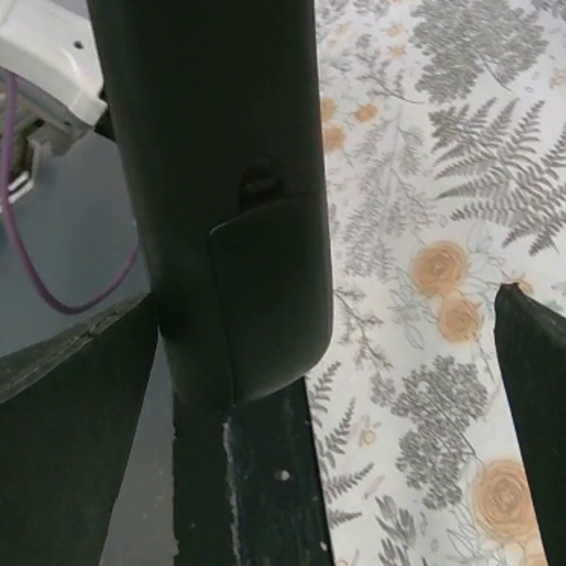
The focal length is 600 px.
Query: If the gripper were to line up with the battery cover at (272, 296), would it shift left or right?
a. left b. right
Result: a
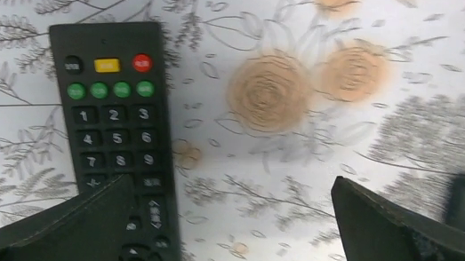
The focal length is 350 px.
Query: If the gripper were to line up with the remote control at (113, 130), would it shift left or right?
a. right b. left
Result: b
